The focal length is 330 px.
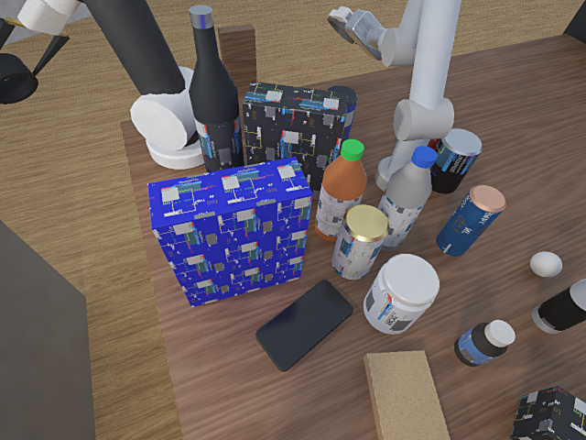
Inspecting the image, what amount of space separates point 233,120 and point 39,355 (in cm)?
77.7

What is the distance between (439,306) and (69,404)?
3.174 feet

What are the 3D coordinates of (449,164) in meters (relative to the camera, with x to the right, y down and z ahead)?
(0.287, -0.102, 0.606)

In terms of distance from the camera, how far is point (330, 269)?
55.3 centimetres

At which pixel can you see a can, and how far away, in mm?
(359,241), 450 mm

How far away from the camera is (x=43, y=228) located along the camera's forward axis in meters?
1.378

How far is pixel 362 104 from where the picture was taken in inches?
33.08

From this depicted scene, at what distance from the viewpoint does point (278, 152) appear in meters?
0.560

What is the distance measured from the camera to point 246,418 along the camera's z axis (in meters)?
0.419

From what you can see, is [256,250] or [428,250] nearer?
[256,250]

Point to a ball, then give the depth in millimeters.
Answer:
(546, 264), 537 millimeters

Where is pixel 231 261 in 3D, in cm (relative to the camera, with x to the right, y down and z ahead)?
(-8.1, 5.4, 43.2)

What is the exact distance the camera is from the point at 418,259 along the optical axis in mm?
437

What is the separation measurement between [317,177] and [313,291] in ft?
0.670

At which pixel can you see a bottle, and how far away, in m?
(483,343), 0.423 m

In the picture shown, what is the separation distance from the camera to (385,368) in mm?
442

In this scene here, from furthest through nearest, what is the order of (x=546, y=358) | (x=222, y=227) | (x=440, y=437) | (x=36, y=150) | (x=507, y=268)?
(x=36, y=150), (x=507, y=268), (x=546, y=358), (x=440, y=437), (x=222, y=227)

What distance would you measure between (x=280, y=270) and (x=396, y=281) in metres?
0.169

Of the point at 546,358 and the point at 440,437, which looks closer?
the point at 440,437

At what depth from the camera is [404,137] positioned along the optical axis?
553mm
